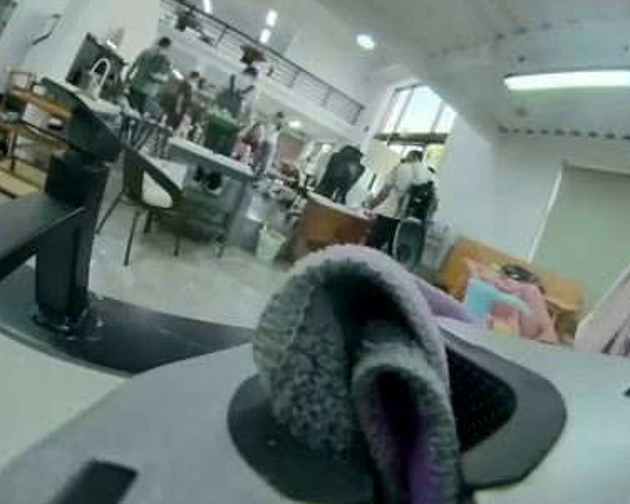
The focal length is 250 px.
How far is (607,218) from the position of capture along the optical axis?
1.857 meters

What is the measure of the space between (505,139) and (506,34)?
228.3 centimetres

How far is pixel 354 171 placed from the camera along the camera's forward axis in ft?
9.254

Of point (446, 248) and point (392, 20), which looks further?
point (446, 248)

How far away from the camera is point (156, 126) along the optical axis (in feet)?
10.132

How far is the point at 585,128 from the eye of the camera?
1.781m

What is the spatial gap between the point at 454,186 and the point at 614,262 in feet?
9.259

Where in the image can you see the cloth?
(335, 334)

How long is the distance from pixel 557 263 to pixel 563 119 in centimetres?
199.0

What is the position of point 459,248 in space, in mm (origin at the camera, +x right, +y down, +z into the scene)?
(2163, 23, 3462)

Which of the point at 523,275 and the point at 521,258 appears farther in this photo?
the point at 521,258

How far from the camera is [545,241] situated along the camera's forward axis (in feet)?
8.682

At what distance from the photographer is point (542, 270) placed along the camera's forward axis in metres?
2.476

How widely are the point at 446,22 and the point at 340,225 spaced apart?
235.3cm

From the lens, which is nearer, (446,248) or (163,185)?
(163,185)

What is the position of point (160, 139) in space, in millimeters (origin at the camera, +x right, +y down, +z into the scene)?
(-2340, -1489, 3377)

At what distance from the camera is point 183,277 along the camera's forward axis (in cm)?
175.3

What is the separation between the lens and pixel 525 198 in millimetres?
2847
